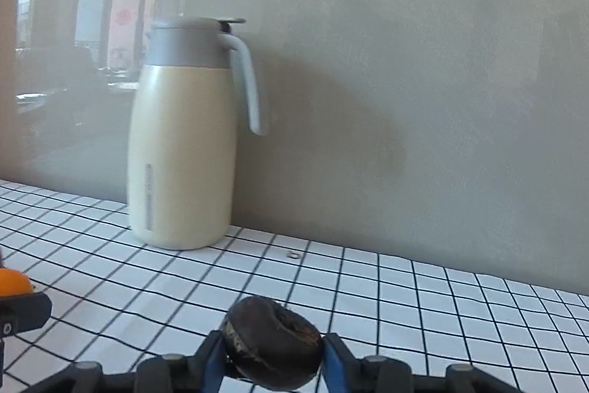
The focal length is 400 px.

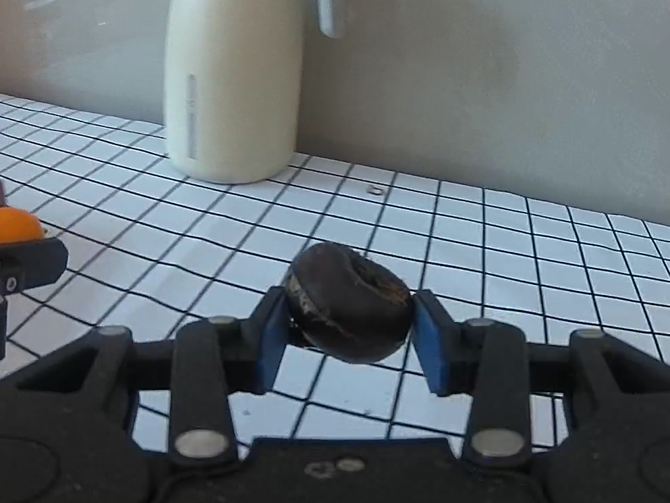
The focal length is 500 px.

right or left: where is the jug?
left
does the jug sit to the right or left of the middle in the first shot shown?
left
